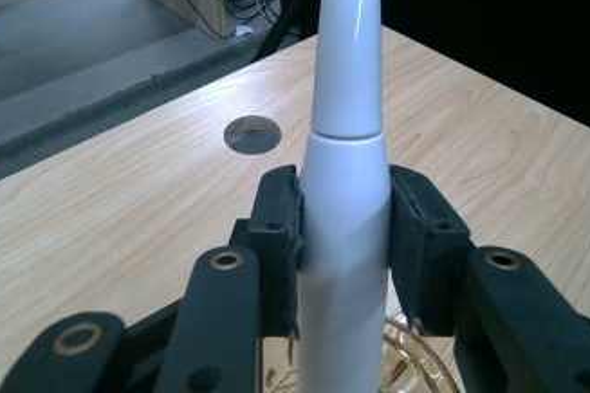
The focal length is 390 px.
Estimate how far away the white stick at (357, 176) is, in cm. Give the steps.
Actual span: about 2.1 cm
Edges: (302, 175), (388, 178)
Apparent span = sqrt((388 - 302)^2 + (178 - 175)^2) = 86 px
Depth = focal length * actual span / apparent span = 390 * 2.1 / 86 = 9.5 cm
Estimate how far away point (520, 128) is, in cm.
36.6
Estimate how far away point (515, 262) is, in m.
0.070
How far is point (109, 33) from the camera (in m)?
1.541
